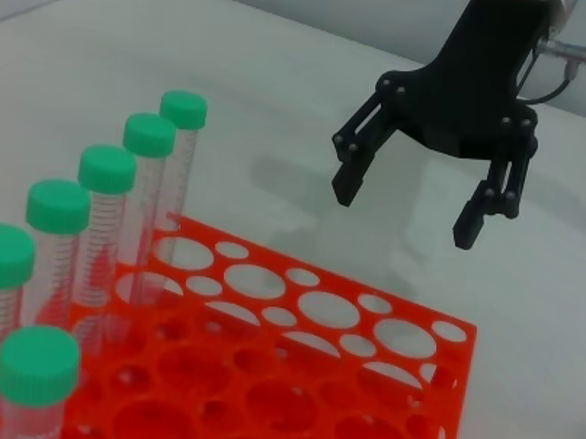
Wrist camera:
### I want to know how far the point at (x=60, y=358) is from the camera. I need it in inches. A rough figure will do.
9

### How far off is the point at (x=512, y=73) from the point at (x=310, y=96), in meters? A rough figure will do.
0.28

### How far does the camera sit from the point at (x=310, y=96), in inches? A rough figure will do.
30

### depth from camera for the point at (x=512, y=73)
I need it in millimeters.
501

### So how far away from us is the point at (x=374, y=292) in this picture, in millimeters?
416

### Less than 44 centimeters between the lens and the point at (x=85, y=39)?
No.

